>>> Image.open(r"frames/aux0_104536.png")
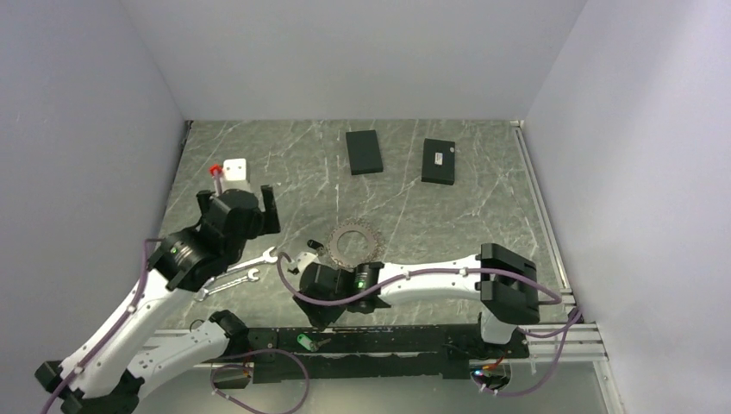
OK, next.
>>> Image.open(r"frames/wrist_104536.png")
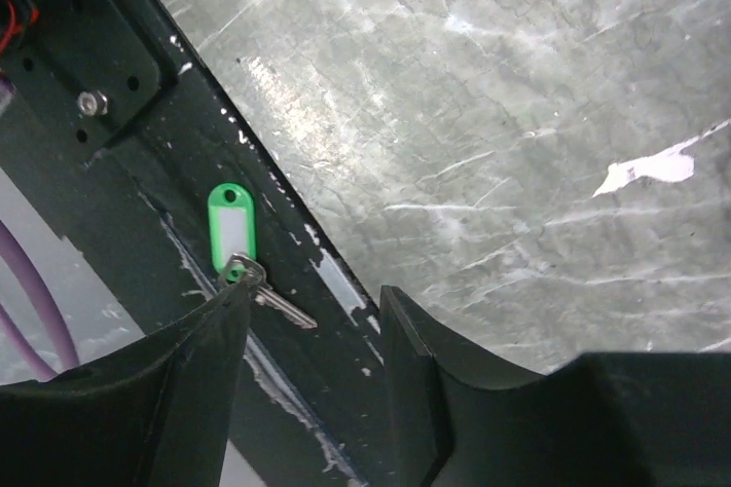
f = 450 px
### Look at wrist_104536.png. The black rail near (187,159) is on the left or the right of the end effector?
Left.

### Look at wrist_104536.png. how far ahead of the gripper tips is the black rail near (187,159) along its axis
~8.2 centimetres.

